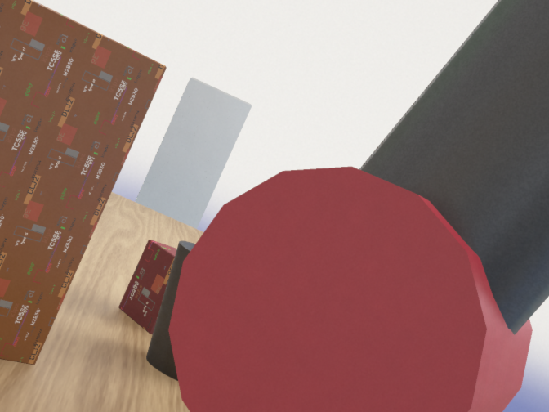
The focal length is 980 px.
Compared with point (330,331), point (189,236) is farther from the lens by 141 centimetres.
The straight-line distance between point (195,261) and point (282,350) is 4 centimetres.
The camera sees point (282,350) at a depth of 30 centimetres.
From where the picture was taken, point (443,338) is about 29 centimetres away.
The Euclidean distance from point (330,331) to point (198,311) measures 4 centimetres.
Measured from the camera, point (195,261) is 32 centimetres away.
